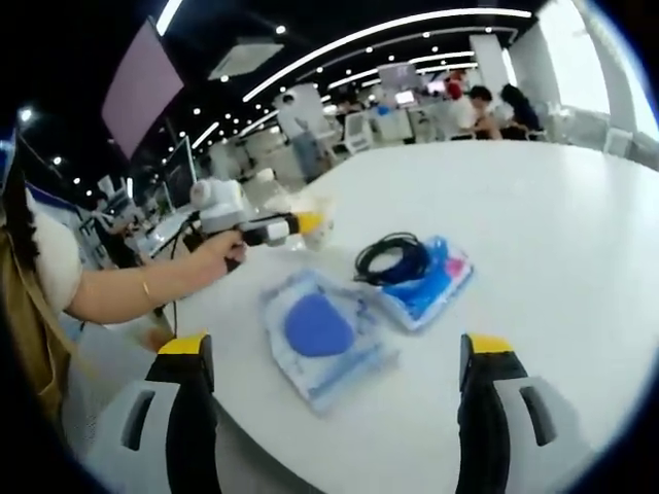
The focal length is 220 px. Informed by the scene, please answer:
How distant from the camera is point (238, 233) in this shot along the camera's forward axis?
28.2 cm

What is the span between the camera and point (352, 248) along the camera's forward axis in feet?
1.295

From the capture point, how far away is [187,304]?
0.418 metres

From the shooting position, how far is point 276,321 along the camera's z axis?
0.283 meters

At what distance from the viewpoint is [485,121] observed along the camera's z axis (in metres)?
1.613

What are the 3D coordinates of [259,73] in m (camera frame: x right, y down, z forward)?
(-1.480, -3.389, 3.215)

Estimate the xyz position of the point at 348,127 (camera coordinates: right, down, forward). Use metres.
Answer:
(0.188, -1.505, 2.559)

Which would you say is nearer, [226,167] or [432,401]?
[432,401]

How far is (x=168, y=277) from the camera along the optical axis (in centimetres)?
22.8

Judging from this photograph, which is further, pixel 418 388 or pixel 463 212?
pixel 463 212

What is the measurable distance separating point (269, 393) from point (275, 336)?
8.0 centimetres

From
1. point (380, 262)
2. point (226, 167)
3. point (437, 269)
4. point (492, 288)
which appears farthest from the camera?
point (226, 167)

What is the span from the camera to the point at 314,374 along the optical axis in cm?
19.8

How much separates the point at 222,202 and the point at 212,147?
17.044ft

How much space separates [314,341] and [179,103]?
15.563 feet

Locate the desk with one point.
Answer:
(577,257)

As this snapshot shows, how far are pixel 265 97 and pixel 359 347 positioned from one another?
209.31 inches

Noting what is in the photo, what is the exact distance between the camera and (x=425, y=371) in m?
0.174
